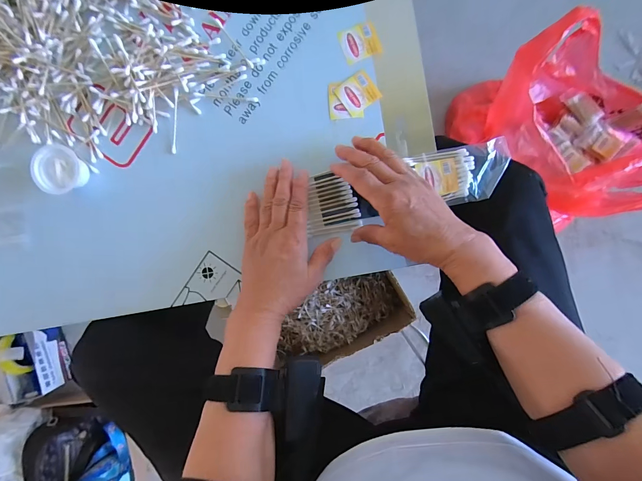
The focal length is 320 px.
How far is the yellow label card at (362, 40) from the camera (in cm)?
37.0
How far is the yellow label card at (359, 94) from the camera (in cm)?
37.2
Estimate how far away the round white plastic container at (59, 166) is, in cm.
36.4
